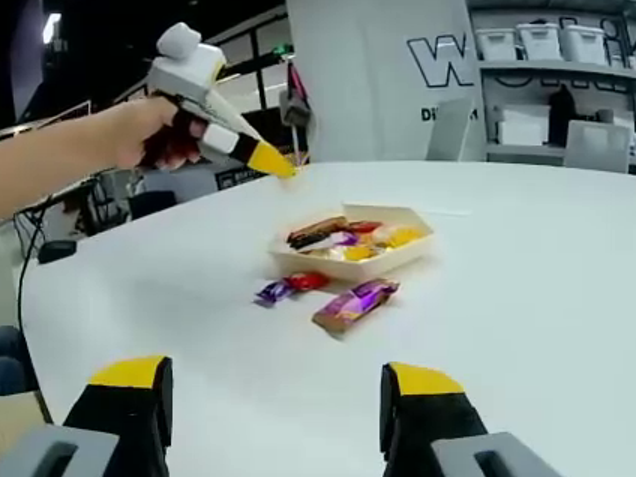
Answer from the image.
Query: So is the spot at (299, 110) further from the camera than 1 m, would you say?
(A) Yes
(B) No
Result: A
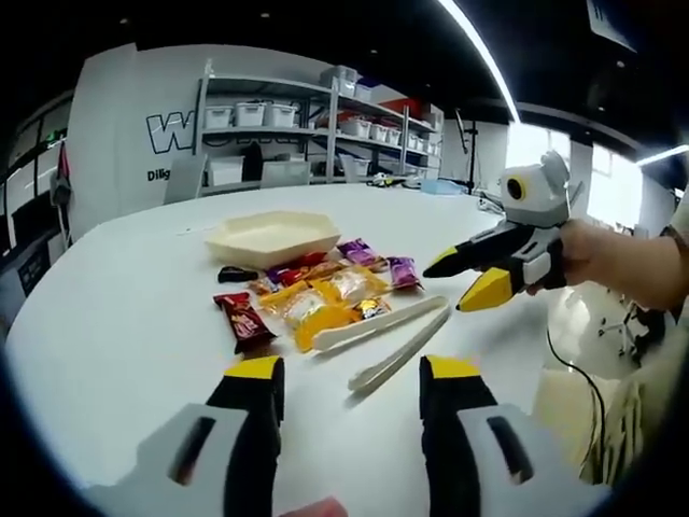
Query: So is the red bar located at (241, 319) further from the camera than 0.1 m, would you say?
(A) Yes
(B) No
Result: A
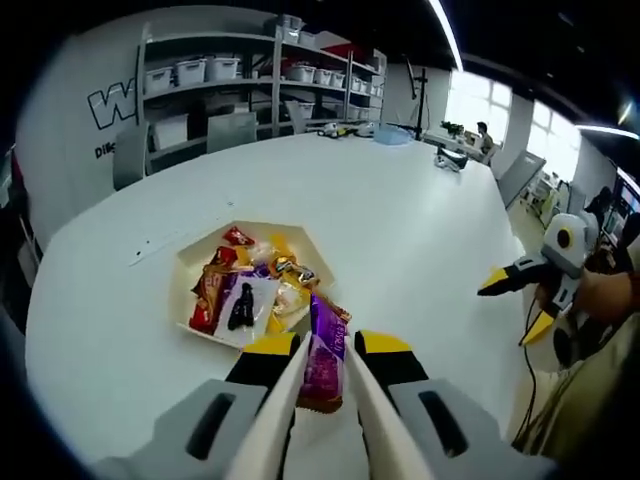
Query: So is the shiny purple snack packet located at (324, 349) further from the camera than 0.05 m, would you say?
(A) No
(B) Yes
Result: B
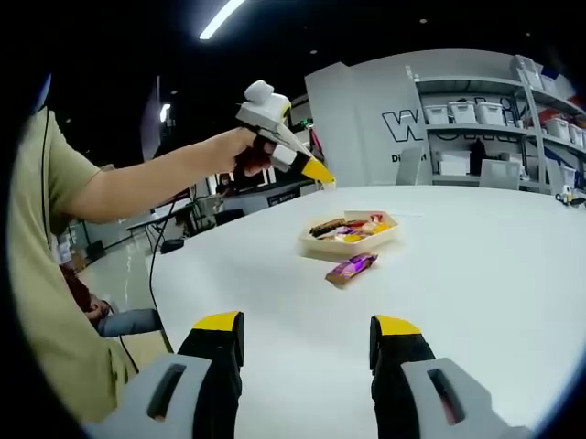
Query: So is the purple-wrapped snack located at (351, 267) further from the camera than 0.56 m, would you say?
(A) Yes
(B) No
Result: B
